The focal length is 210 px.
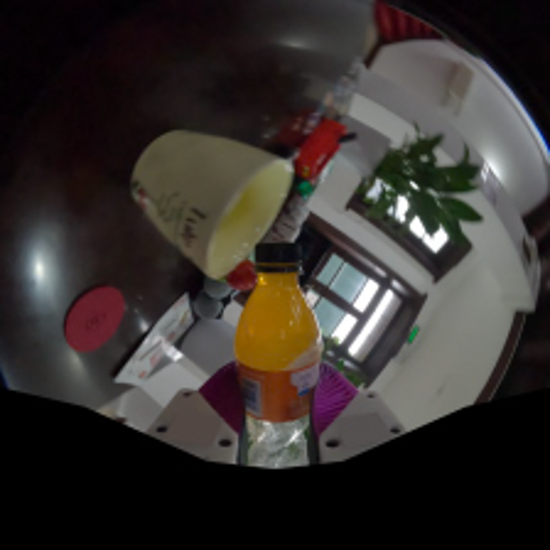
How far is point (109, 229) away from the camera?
12.1 cm

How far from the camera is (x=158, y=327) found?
1.014 ft

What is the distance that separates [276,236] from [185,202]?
0.39 m

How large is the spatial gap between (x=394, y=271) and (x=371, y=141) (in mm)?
2974

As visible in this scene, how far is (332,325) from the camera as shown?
344.9 centimetres

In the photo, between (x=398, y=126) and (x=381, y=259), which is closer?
(x=398, y=126)

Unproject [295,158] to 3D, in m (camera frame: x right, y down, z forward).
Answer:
(0.039, -0.232, 0.387)

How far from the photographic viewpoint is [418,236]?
109.84 inches

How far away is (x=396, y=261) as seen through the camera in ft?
9.72

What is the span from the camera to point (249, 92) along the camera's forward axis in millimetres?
149

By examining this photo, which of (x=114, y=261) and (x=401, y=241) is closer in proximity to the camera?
(x=114, y=261)

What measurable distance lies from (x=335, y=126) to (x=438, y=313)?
3573 millimetres

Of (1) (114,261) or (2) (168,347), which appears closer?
(1) (114,261)

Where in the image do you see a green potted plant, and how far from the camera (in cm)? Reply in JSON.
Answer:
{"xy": [423, 187], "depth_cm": 45.2}

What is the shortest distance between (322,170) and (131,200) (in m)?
0.45

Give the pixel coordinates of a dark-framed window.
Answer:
(357,290)

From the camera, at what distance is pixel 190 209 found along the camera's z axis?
0.10 metres

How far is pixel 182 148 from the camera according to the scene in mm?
107

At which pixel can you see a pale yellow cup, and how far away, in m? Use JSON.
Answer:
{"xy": [217, 192], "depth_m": 0.097}

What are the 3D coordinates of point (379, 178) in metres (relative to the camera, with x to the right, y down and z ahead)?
(0.300, -0.279, 0.528)
